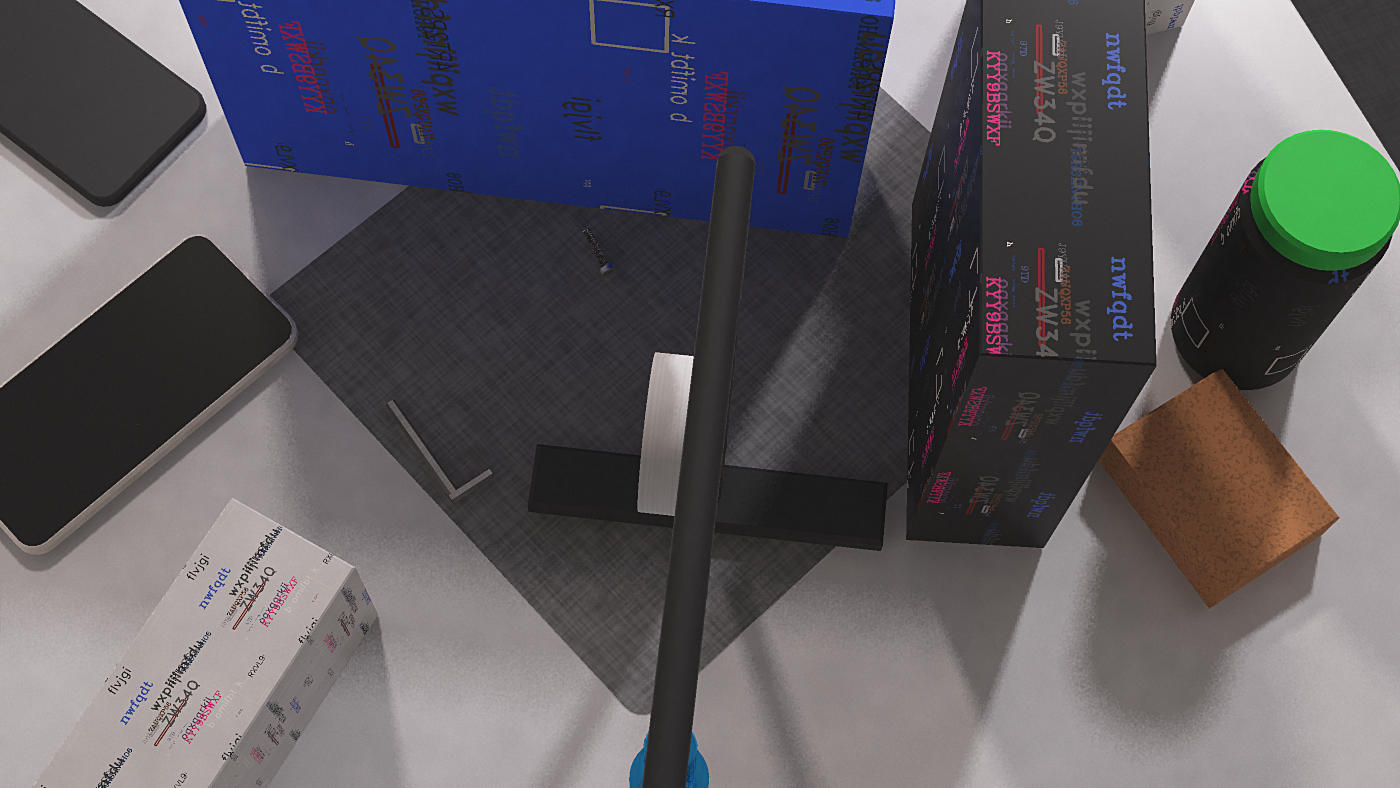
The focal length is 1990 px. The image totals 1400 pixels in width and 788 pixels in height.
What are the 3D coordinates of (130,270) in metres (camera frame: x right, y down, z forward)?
(-0.270, -0.058, 0.941)

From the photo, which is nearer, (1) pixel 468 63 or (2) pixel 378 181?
(1) pixel 468 63

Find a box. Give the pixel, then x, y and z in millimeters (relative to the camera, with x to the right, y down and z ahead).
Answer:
[1216, 487], at (230, 42, 886)

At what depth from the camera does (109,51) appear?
3.200 ft

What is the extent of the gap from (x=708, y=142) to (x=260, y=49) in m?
0.198

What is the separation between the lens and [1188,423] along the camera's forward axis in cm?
89.7

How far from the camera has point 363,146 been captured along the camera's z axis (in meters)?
0.928

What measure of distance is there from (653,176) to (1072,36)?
0.786 feet

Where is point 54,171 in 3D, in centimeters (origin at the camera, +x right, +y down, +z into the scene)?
(-30.9, -10.7, 95.3)

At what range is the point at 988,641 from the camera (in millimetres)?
884

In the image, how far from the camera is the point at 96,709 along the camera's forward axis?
789mm

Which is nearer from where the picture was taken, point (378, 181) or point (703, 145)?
point (703, 145)

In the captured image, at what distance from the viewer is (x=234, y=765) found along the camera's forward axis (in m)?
0.794

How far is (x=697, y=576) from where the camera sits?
55.1 centimetres

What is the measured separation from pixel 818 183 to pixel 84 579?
37.4 centimetres

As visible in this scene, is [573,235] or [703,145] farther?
[573,235]

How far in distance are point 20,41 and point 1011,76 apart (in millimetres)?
511

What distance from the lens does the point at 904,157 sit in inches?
38.28
